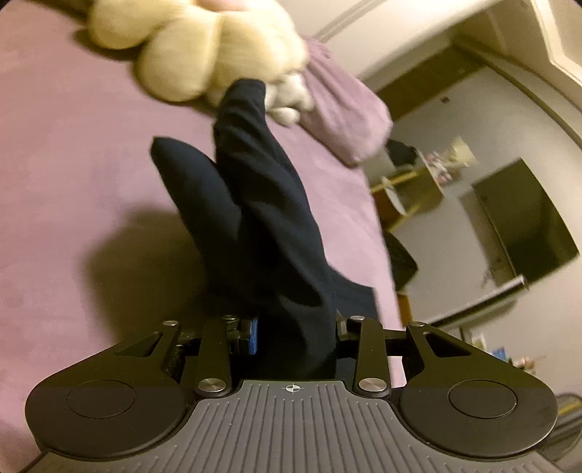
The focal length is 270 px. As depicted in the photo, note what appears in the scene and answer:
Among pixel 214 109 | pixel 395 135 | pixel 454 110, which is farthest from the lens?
pixel 395 135

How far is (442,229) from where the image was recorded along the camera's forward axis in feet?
6.652

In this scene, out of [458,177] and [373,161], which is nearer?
[458,177]

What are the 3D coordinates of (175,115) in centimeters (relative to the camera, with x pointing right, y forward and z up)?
(-21.5, 42.9, 23.0)

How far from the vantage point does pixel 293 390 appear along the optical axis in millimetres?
60

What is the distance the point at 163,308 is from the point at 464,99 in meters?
3.271

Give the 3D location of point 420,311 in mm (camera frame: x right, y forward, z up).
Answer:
(986, 1913, -547)

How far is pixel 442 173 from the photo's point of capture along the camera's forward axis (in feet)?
6.241

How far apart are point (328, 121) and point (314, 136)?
0.075 m

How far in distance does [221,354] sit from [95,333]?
22.0 centimetres

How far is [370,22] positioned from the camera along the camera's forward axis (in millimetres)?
1472

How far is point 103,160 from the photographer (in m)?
0.289

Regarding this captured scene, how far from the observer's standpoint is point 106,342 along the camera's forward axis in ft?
0.682

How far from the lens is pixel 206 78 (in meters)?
0.432

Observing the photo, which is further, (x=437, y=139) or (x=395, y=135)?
(x=395, y=135)

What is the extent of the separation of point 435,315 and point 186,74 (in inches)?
81.86

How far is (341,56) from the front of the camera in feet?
5.655

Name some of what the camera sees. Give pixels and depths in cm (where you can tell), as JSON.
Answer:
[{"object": "dark television screen", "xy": [524, 222], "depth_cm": 141.7}, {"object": "navy garment", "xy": [255, 218]}, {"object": "pink bedsheet", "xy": [73, 164], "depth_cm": 25.1}, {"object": "small wooden side table", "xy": [411, 189], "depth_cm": 233.5}]
